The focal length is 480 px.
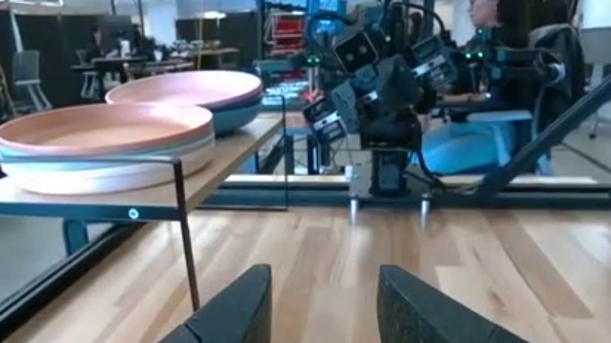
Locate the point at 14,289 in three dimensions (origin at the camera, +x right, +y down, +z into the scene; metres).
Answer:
(-1.535, 0.617, 2.412)

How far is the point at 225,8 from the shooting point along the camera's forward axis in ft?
14.131

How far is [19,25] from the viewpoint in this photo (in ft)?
14.051

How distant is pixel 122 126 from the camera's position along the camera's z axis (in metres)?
0.488

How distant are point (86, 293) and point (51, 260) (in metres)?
2.613

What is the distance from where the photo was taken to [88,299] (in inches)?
19.80

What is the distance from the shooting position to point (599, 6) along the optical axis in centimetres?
382.0

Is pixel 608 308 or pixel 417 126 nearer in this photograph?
pixel 608 308

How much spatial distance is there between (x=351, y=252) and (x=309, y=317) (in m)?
0.158

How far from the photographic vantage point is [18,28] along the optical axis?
4286 millimetres

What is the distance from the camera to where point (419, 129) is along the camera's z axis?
736mm

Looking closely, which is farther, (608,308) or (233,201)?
(233,201)

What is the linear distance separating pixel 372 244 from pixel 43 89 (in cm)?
466.1

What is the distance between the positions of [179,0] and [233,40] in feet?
1.921

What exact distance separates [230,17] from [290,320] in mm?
4155

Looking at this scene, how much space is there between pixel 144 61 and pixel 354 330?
4.469 metres

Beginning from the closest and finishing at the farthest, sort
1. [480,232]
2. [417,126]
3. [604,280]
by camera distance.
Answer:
[604,280], [480,232], [417,126]

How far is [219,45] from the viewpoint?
14.360 ft

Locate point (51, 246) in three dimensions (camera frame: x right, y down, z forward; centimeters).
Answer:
(-164.8, 48.2, 300.0)

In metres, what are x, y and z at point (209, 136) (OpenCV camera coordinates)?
(-0.086, -0.030, 0.425)

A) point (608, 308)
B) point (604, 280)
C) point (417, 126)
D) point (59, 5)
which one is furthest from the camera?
point (59, 5)

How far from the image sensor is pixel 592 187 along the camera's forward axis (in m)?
0.762

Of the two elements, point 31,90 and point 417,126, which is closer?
point 417,126
